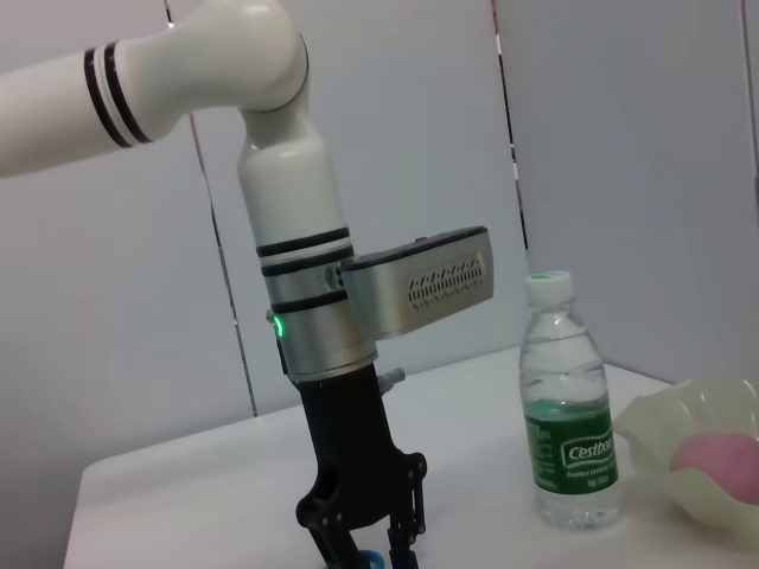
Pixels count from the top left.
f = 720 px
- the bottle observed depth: 0.494 m
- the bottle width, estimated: 0.059 m
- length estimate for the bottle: 0.179 m
